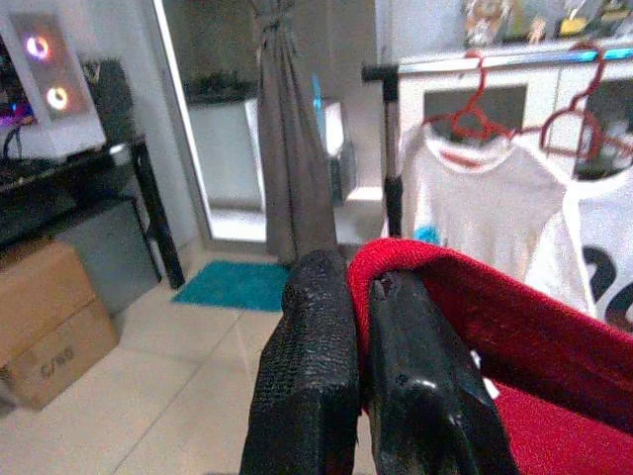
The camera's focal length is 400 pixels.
camera-to-spot at (317, 349) distance:
6 cm.
larger camera distance the spot at (588, 205) or the spot at (410, 188):
The spot at (410, 188).
camera range to the spot at (350, 366):
6 cm.
the spot at (79, 70) behind the spot at (290, 307) (depth):
121 cm.
3D distance between the spot at (19, 120) and the spot at (410, 188):
117 cm.
distance from camera to the spot at (19, 120):
118 cm.
measured distance the spot at (79, 70) to the spot at (317, 349):
155 cm.
